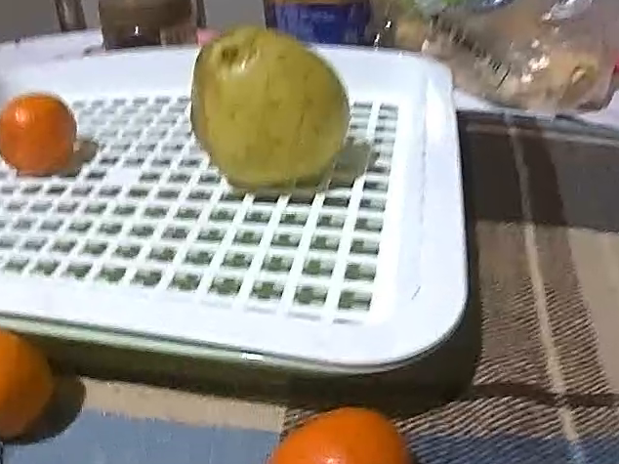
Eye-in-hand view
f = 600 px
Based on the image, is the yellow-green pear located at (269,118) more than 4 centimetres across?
Yes.
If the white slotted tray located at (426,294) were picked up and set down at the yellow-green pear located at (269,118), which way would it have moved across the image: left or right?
left
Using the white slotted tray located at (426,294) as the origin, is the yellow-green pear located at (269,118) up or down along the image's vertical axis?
up
